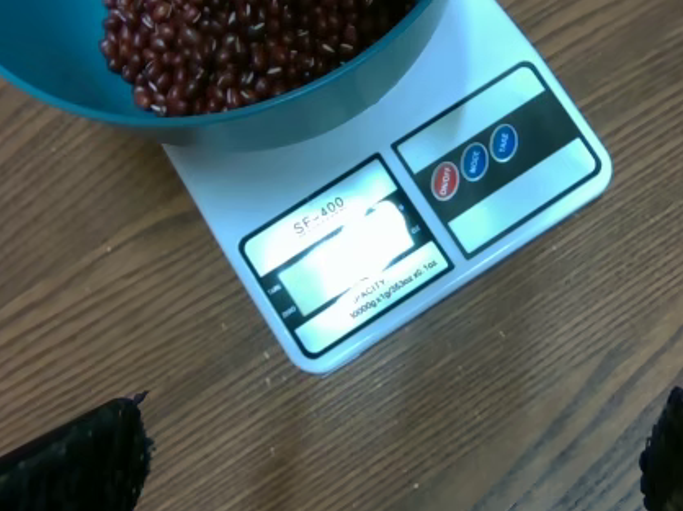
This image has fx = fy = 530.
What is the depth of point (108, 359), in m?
0.225
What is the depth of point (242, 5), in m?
0.186
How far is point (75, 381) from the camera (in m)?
0.224
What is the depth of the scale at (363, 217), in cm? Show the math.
True span ≈ 15.2 cm
Opposite edges: (233, 268), (549, 71)
Span in the image = sqrt((549 - 233)^2 + (268 - 71)^2) = 372 px
Distance = focal length * true span / span in the image = 530 * 15.2 / 372 = 21.7 cm
